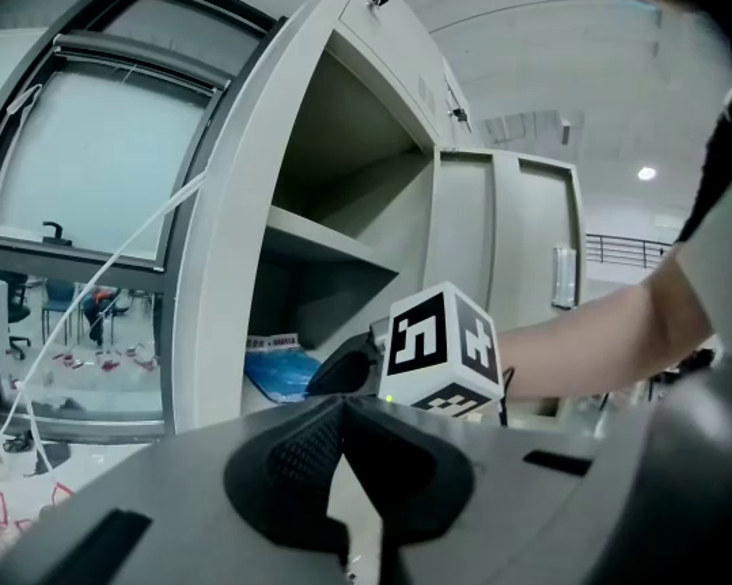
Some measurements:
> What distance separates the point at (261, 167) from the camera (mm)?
107
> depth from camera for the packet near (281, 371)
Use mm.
280
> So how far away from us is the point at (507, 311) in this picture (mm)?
275
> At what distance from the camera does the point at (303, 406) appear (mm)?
86
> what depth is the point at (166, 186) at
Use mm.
486
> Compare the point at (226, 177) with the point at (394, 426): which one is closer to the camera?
point at (394, 426)
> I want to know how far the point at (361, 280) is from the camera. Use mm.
410
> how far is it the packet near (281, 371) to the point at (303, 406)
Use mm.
227
